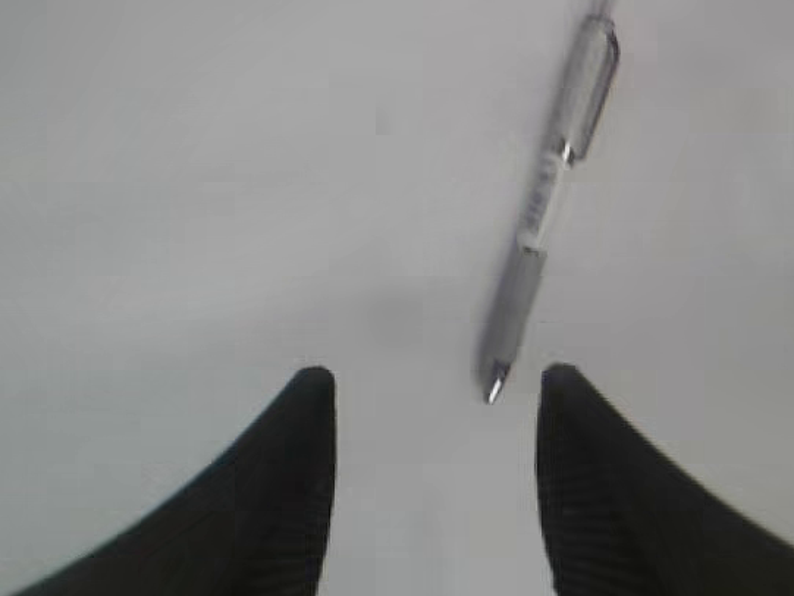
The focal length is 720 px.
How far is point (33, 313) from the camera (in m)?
0.236
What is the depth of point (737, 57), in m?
0.256
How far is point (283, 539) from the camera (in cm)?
8.3
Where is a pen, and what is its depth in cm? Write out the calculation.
Location: (548, 194)
Endpoints: (482, 390), (612, 0)
Size in the image = √((612 - 482)² + (390 - 0)²) = 411 px
Real size ≈ 14.2 cm
Depth = focal length · real size / size in the image = 720 · 14.2 / 411 = 24.9 cm
